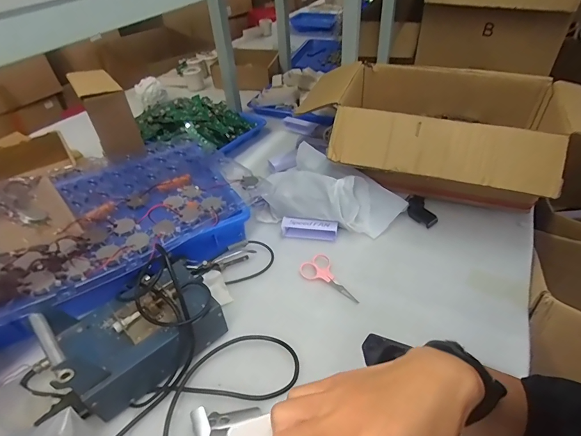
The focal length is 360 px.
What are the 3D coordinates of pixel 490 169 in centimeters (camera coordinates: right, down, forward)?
(31.8, -7.7, 55.6)

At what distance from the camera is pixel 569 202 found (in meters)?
1.162

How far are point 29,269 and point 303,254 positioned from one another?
386 millimetres

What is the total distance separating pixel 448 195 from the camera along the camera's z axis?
705 millimetres

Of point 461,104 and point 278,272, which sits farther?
point 461,104

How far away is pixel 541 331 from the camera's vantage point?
51.0 cm

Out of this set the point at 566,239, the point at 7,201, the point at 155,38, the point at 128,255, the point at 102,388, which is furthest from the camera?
the point at 155,38

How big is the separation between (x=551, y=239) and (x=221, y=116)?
80.3cm

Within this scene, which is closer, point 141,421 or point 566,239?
point 141,421

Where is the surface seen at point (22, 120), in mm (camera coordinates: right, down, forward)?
(-1236, -450, 1745)

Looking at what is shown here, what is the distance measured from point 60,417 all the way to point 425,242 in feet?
1.884

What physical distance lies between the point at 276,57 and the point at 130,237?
872 millimetres

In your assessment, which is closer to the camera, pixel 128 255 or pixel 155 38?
pixel 128 255

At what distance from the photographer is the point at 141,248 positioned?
1.746ft

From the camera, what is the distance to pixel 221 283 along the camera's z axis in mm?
577

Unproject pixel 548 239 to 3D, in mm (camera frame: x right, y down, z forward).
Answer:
(526, 43, 704)

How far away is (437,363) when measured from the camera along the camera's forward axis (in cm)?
24.6

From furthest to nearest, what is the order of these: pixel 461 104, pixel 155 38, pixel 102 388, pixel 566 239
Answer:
pixel 155 38
pixel 461 104
pixel 566 239
pixel 102 388

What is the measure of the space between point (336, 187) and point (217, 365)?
346 millimetres

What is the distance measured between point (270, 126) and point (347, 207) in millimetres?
443

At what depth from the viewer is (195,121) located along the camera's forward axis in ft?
2.973

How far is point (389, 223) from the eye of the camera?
653mm

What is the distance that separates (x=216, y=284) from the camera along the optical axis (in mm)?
573
